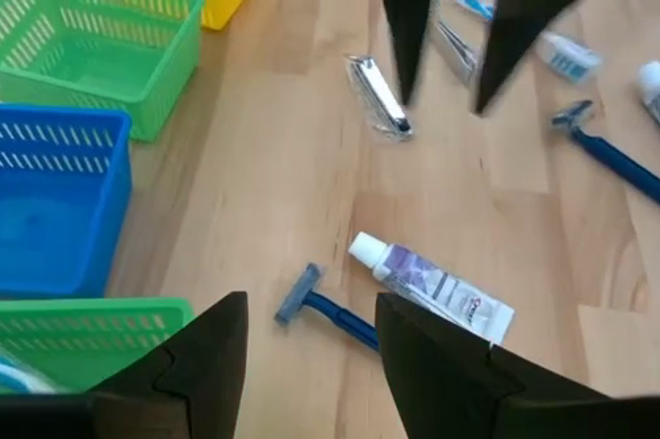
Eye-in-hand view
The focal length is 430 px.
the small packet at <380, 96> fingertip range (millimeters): 262
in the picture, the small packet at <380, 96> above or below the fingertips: above
